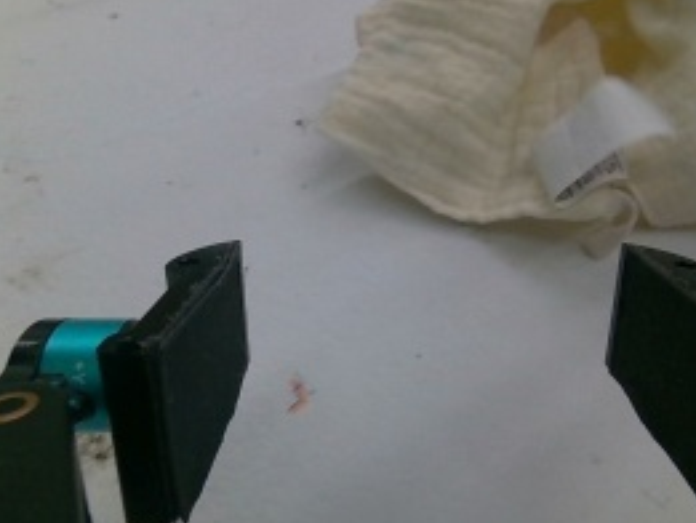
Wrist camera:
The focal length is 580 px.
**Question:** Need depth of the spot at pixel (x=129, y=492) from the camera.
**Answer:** 7.5 cm

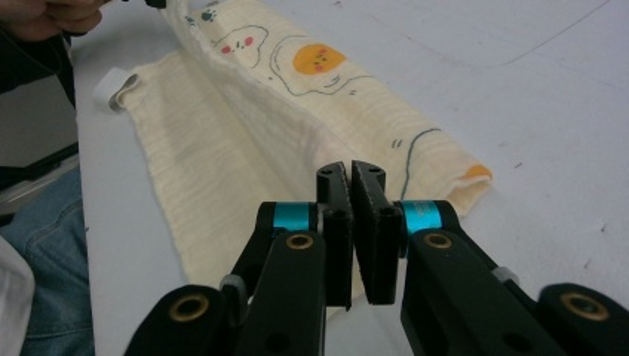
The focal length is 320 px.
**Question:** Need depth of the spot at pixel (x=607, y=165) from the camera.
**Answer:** 14.9 cm

